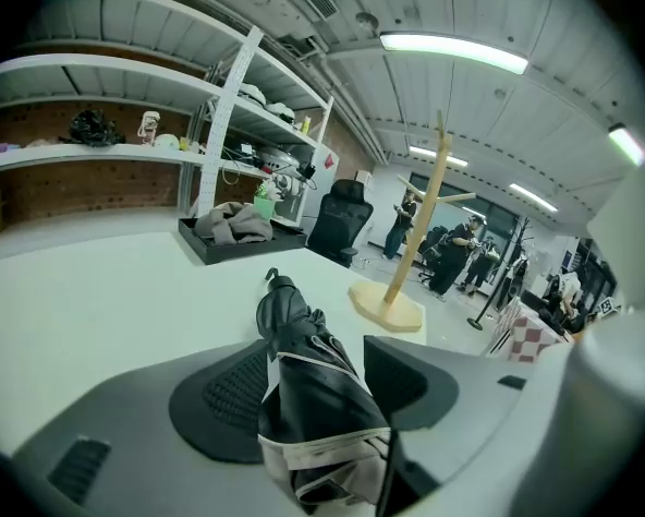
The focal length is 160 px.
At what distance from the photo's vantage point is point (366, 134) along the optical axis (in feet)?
9.349

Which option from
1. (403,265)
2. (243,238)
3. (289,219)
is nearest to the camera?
(403,265)

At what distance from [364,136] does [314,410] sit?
397.5cm

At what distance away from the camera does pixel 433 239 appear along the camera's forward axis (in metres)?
3.475

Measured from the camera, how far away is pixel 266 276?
286 mm

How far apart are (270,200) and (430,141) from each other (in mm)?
3857

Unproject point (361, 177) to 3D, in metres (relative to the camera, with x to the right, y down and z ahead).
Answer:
(0.968, -2.012, 3.795)

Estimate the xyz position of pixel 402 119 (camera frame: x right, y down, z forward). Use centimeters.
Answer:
(149.5, -255.0, 232.7)

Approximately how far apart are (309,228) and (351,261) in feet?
3.128

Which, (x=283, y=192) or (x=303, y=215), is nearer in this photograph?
(x=283, y=192)

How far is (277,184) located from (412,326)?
1302mm

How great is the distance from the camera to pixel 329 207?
151.9 cm

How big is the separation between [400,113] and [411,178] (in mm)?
2238

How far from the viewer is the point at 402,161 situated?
408.6 centimetres

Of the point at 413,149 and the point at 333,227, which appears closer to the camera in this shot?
the point at 333,227

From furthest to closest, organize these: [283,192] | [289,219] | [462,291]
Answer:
[462,291], [289,219], [283,192]

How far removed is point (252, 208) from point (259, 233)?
0.247 feet

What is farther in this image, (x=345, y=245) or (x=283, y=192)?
(x=345, y=245)

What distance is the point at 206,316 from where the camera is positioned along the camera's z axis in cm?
16.7

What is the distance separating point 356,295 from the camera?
300mm

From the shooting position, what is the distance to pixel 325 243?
5.023 feet

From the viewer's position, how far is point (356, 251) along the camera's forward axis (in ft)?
4.065

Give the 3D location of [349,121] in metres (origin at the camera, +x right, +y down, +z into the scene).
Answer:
(0.503, -2.478, 2.460)
